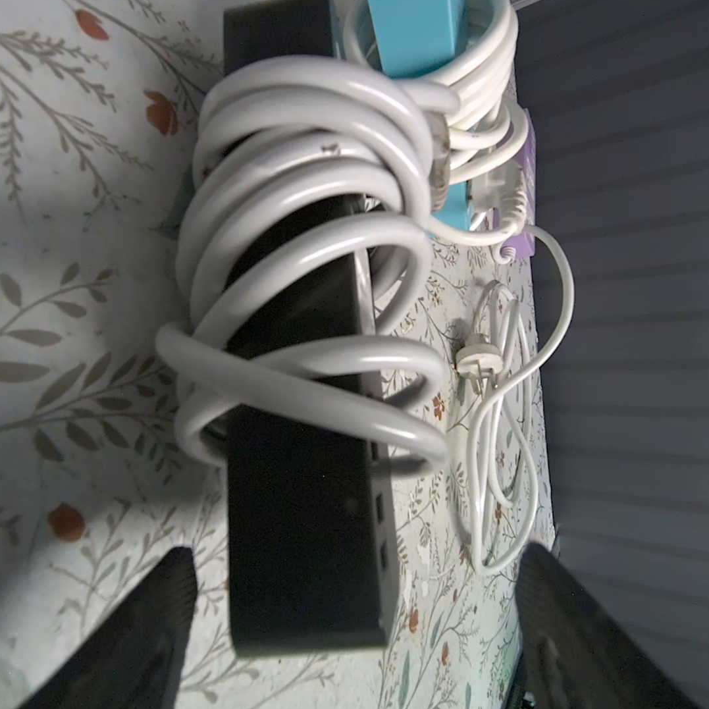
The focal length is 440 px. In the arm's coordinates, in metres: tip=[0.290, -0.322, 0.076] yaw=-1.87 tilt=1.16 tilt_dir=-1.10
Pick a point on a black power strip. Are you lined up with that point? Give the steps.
Black power strip: at (304, 537)
Going straight down, the gripper lands at: (354, 567)
Gap right in the picture ≈ -0.013 m
Gap up in the picture ≈ 0.008 m
Picture right, in the arm's axes = (cos(yaw), sin(yaw)) = (cos(-1.87), sin(-1.87)) = (-0.295, -0.956)
Picture up, in the arm's axes = (-sin(yaw), cos(yaw)) = (0.956, -0.295)
Move = gap right × picture right + gap up × picture up = -0.013 × (-0.295, -0.956) + 0.008 × (0.956, -0.295) = (0.011, 0.010) m
Target = tip + move = (0.290, -0.322) + (0.011, 0.010) = (0.301, -0.312) m
Distance to move = √(0.011² + 0.010²) = 0.015 m
Lined up (within 0.02 m)? 0.015 < 0.02, so yes
